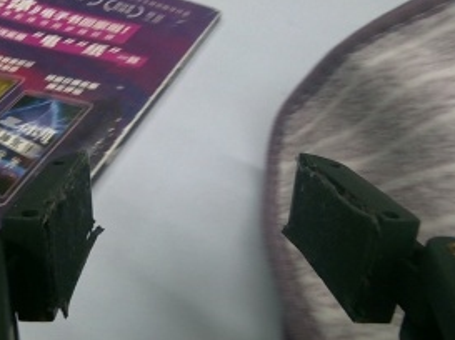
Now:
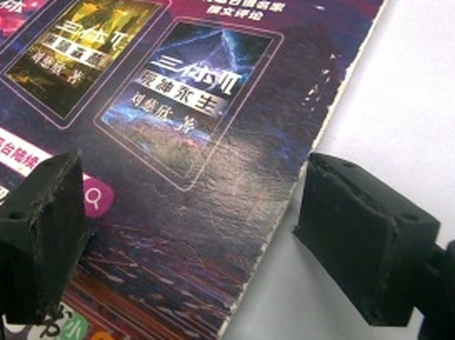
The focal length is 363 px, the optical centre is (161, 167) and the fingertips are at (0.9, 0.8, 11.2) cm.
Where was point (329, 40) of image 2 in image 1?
[119, 109]
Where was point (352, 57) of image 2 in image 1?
[130, 120]
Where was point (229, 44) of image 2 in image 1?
[54, 110]
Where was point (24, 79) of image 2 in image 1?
out of view
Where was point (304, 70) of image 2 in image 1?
[97, 128]
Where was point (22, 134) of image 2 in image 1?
out of view
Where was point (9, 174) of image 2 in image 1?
out of view
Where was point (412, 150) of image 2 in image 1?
[158, 181]
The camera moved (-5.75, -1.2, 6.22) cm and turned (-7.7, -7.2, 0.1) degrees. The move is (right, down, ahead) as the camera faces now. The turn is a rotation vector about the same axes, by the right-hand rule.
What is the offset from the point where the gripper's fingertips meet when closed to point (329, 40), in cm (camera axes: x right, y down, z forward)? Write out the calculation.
Same point in image 1: (119, 109)
Lens distortion: small
With the camera's turn undone = (119, 109) rotated by (7.7, 7.2, -0.1) degrees = (164, 58)
Parallax in x = 164 − 329 = -165 px
Pixels from centre = 164 − 161 = 3 px
Depth = (focal length × move right − pixels from centre × move ahead) ÷ parallax = (363 × (-5.75) − 3 × 6.22) ÷ (-165) = (-2087.25 − 18.66) ÷ (-165) = -2105.91 ÷ (-165) = 12.8 cm
Right of the camera = (x − centre x) × depth ÷ focal length = (329 − 161) × 12.8 ÷ 363 = 5.9 cm
Down from the camera = (y − centre y) × depth ÷ focal length = (40 − 167) × 12.8 ÷ 363 = -4.5 cm
Offset = (right, down, depth) − fingertips = (5.9, -4.5, 12.8) − (0.9, 0.8, 11.2) = (5.0, -5.3, 1.6) cm
Would the fingertips close on that exact spot? no
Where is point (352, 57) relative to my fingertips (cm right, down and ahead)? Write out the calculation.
Same point in image 1: (130, 120)
Lens distortion: small
With the camera's turn undone = (130, 120) rotated by (7.7, 7.2, -0.1) degrees = (175, 69)
Parallax in x = 175 − 352 = -177 px
Pixels from centre = 175 − 161 = 14 px
Depth = (focal length × move right − pixels from centre × move ahead) ÷ parallax = (363 × (-5.75) − 14 × 6.22) ÷ (-177) = (-2087.25 − 87.08) ÷ (-177) = -2174.33 ÷ (-177) = 12.3 cm
Right of the camera = (x − centre x) × depth ÷ focal length = (352 − 161) × 12.3 ÷ 363 = 6.5 cm
Down from the camera = (y − centre y) × depth ÷ focal length = (57 − 167) × 12.3 ÷ 363 = -3.7 cm
Offset = (right, down, depth) − fingertips = (6.5, -3.7, 12.3) − (0.9, 0.8, 11.2) = (5.6, -4.5, 1.1) cm
Would the fingertips close on that exact spot? no
